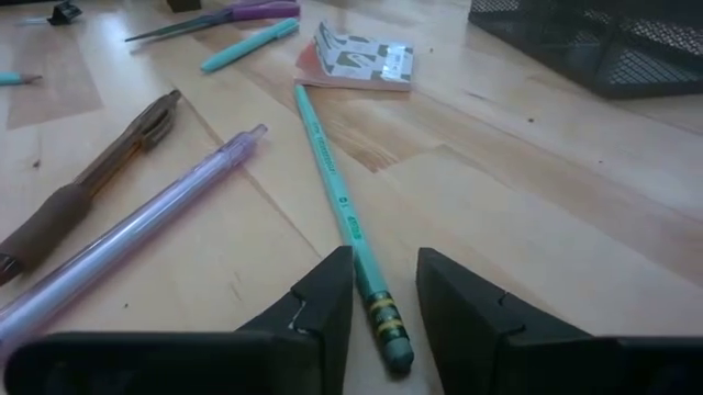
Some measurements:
- excess range of the spot at pixel x=347, y=191 relative to the spot at pixel x=20, y=334: 0.048 meters
- range the spot at pixel x=240, y=113 to the spot at pixel x=60, y=125: 0.085 meters
- distance from camera to the spot at pixel x=616, y=370: 0.037 meters
